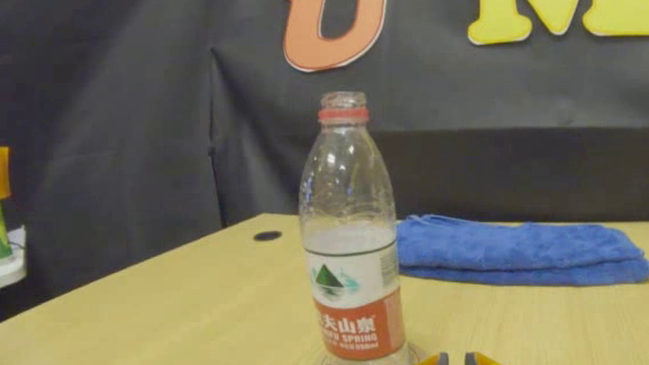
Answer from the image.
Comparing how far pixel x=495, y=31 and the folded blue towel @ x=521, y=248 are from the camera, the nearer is the folded blue towel @ x=521, y=248.
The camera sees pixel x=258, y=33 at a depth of 89.5 cm.
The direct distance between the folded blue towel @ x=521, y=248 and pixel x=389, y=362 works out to 26.4 cm.
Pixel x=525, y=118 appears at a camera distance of 50.5 cm.
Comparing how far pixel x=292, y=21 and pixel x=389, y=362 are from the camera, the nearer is pixel x=389, y=362.
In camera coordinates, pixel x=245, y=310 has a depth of 39.8 cm.
